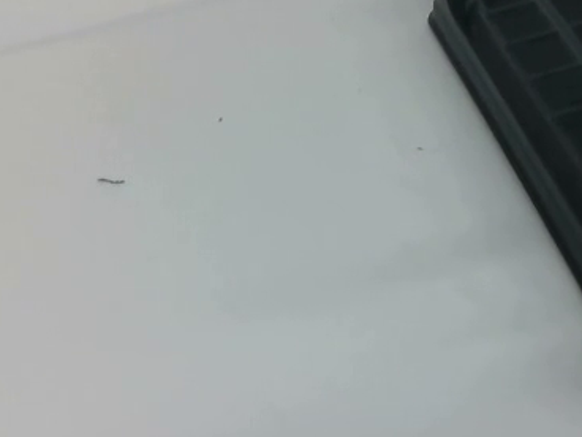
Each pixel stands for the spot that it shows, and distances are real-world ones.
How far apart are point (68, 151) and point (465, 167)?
0.195 m

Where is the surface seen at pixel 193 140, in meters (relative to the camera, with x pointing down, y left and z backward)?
(-0.037, 0.046, -0.457)

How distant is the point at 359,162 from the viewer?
0.419 meters

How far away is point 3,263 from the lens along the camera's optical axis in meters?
0.411

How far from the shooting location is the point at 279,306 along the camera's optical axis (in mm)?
359

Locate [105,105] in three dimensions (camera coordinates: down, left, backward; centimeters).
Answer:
(-5.8, 9.5, -50.2)

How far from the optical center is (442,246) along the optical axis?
36.7cm

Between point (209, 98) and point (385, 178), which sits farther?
point (209, 98)

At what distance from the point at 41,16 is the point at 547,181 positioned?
321 millimetres

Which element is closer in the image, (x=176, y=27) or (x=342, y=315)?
(x=342, y=315)

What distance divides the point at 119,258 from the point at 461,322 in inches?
5.84

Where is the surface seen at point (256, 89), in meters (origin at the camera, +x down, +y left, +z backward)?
(-0.065, 0.017, -0.484)

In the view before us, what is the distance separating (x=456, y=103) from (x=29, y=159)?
207mm

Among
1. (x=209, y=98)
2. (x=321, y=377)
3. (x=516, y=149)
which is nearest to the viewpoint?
(x=321, y=377)

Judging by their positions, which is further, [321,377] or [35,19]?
[35,19]

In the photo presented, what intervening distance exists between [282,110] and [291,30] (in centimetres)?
7.8

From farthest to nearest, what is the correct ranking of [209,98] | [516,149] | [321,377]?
[209,98]
[516,149]
[321,377]

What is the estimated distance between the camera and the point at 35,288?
394mm

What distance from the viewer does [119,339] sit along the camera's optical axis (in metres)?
0.362

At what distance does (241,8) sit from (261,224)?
19.7 centimetres

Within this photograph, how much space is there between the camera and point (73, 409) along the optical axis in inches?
13.33

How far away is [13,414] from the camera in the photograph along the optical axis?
343 mm

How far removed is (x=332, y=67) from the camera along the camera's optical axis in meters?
0.486
